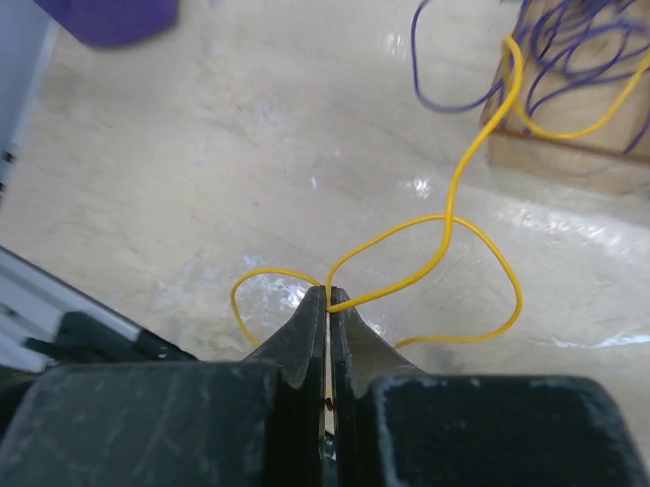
quick q: the spot at (47,346) under 20 centimeters from the cam?
a: Yes
b: No
b: No
Who's closer to the camera, the spot at (548,38) or the spot at (242,164)?
a: the spot at (548,38)
b: the spot at (242,164)
a: the spot at (548,38)
nearer the camera? the spot at (326,183) or the spot at (141,159)
a: the spot at (141,159)
b: the spot at (326,183)
b: the spot at (326,183)
what's the real distance the spot at (548,38) to the spot at (47,346)
a: 40.2 centimeters
b: 23.1 centimeters
a: 40.2 centimeters
Depth to the spot at (623,351), please.
a: 20.0 centimeters
b: 31.8 centimeters
a: 20.0 centimeters
What is the distance between the spot at (242,164) and the spot at (632,353), measured point to point?
a: 40.5 centimeters
b: 16.0 centimeters
c: 25.5 centimeters
d: 10.1 centimeters
c: 25.5 centimeters
Would the spot at (632,353) be more than 8 centimeters from the camera in this shot?
a: No
b: Yes
b: Yes
